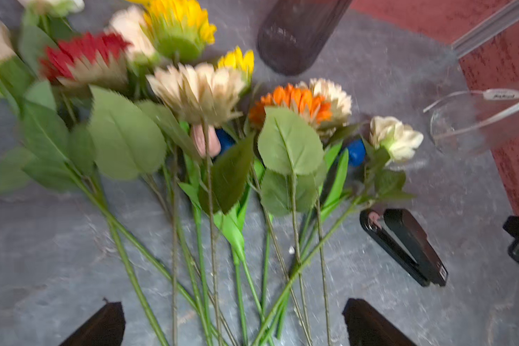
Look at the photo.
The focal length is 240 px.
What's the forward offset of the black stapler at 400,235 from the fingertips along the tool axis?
8.0 in.
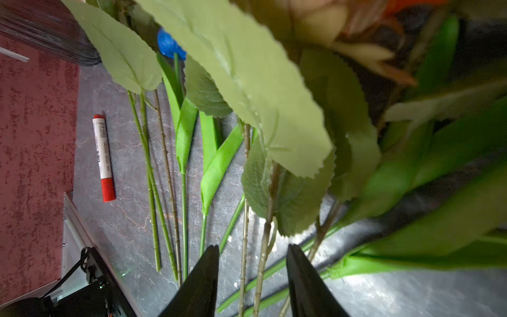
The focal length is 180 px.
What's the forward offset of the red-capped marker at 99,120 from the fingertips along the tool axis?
9.4 in.
